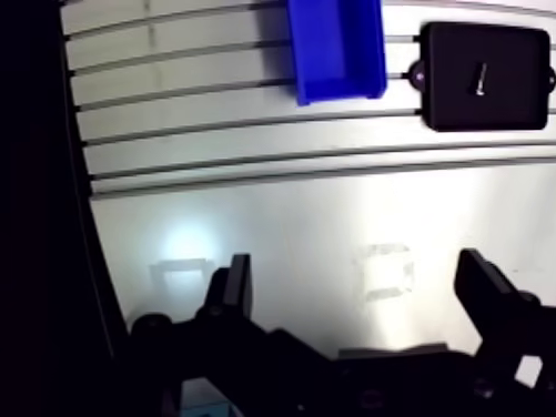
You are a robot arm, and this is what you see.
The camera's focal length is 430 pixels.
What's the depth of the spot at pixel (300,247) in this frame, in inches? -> approximately 23.8 inches
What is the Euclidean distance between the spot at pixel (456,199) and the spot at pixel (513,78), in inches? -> approximately 7.8 inches
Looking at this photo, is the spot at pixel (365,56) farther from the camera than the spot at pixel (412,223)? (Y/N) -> N
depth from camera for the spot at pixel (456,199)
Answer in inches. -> approximately 23.0 inches
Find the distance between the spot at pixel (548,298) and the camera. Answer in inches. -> approximately 26.2 inches
